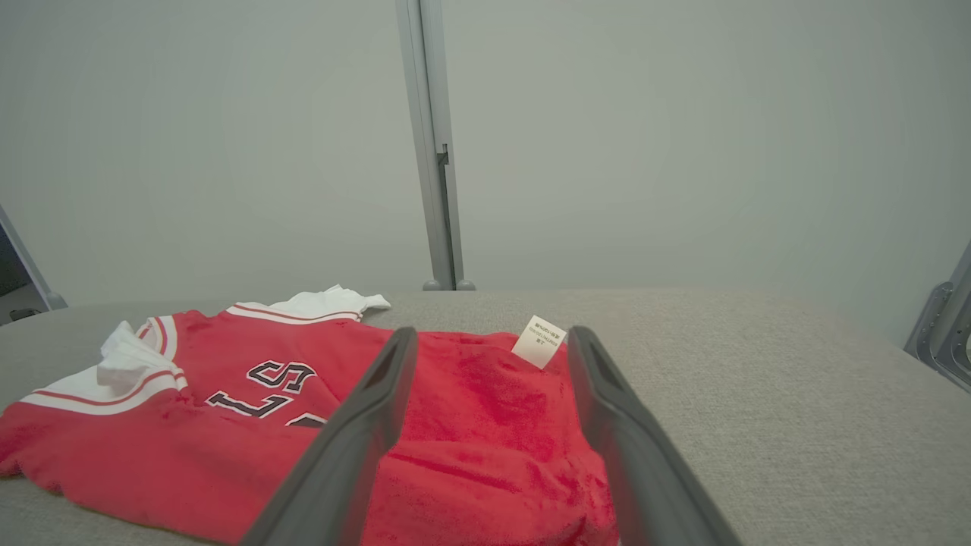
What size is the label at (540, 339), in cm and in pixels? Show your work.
True span ≈ 3.0 cm
Endpoints: (527, 361), (551, 323)
Span in the image = √((551 - 527)² + (361 - 323)²) = 45 px
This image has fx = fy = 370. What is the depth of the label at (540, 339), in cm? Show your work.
Distance = focal length × true span / span in the image = 370 × 3.0 / 45 = 24.7 cm
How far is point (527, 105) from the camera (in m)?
0.623
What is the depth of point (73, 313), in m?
0.474
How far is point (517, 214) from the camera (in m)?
0.704
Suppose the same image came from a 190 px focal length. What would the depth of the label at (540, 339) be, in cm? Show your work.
Distance = focal length × true span / span in the image = 190 × 3.0 / 45 = 12.7 cm
